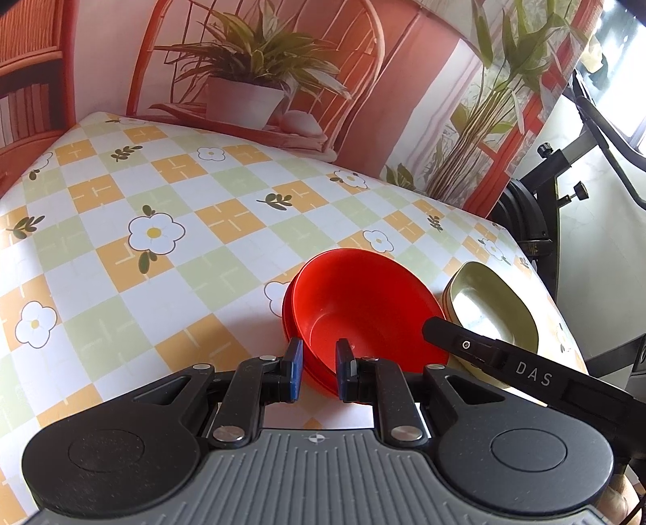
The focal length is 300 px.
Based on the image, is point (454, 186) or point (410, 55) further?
point (454, 186)

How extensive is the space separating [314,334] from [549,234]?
85.6 cm

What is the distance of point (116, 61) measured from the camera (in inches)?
12.43

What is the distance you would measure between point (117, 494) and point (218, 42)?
53.1 cm

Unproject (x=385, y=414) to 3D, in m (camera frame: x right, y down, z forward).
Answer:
(0.017, 0.034, 0.066)

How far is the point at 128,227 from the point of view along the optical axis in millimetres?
246

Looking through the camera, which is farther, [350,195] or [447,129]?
[447,129]

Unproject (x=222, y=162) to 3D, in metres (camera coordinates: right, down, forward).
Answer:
(-0.125, -0.147, 0.370)

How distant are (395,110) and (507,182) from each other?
428mm

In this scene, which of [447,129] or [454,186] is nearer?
[447,129]

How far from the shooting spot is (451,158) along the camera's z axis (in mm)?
642

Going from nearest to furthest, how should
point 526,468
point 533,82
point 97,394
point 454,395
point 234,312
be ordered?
point 526,468 → point 454,395 → point 97,394 → point 234,312 → point 533,82

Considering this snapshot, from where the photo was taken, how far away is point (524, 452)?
0.146 ft

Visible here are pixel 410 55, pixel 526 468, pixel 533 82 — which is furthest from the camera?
pixel 533 82

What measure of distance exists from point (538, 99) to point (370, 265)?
0.742m

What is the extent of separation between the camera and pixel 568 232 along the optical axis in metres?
0.829

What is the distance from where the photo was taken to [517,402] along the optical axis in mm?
62

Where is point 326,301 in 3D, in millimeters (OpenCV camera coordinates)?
(7, 21, 217)

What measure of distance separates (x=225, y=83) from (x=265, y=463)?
1.781 feet

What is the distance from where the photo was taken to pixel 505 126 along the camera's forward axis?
57.3 cm

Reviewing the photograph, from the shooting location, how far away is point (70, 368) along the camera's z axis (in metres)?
0.152

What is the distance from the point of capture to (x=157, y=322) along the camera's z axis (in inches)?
8.08

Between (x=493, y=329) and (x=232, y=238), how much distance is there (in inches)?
12.87
